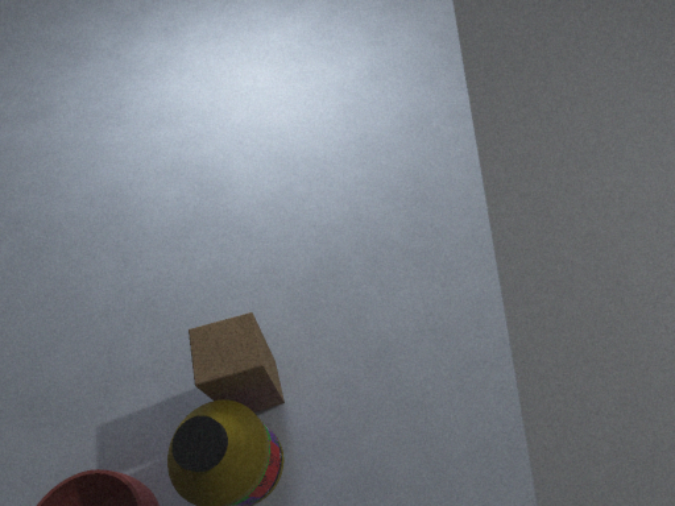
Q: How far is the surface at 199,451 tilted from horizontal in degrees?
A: 0°.
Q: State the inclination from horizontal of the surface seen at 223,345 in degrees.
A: 0°.
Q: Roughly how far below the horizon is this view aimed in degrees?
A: 59°.
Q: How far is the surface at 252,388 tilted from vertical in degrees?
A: 0°.
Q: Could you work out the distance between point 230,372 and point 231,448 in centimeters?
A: 4.9 cm.
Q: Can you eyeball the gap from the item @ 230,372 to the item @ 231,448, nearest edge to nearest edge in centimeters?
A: 0.7 cm.
